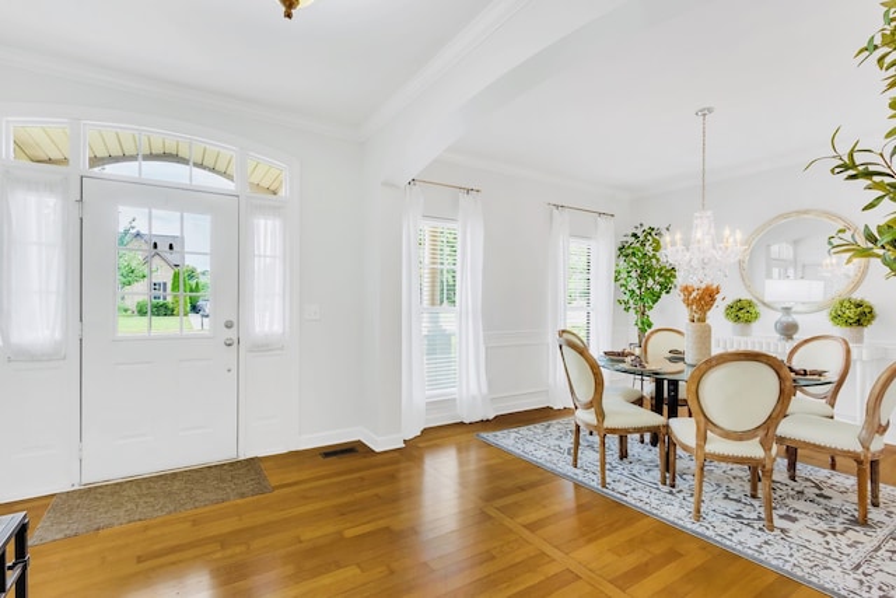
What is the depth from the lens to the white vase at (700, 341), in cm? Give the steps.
Edges: (696, 322), (696, 364)
Real span parallel to the image plane ~ 34.2 cm
Span in the image = 364 - 322 = 42 px
Focal length ~ 460 px
Distance = focal length * real span / span in the image = 460 * 34.2 / 42 = 374.6 cm
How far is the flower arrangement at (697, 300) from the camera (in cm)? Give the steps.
Edges: (679, 295), (721, 296)
Real span parallel to the image plane ~ 32.5 cm
Span in the image = sqrt((721 - 679)**2 + (296 - 295)**2) = 42 px
Distance = focal length * real span / span in the image = 460 * 32.5 / 42 = 356.0 cm
